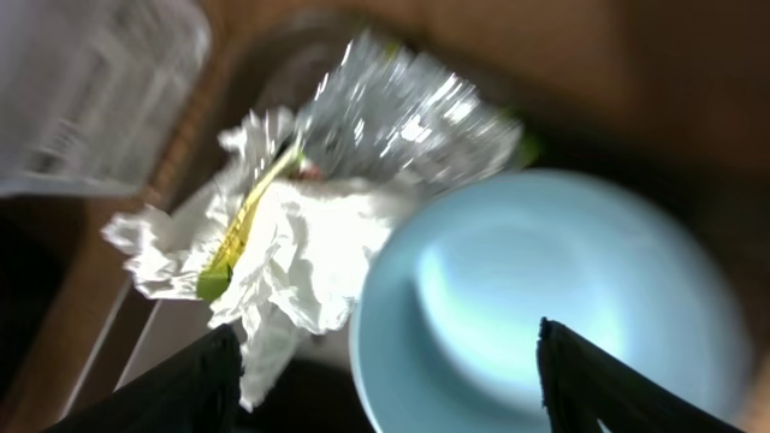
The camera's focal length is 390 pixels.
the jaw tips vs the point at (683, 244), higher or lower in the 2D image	lower
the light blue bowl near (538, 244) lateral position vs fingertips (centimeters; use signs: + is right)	+6.7
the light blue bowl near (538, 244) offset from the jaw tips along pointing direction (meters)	0.076
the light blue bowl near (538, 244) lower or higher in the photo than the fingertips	higher
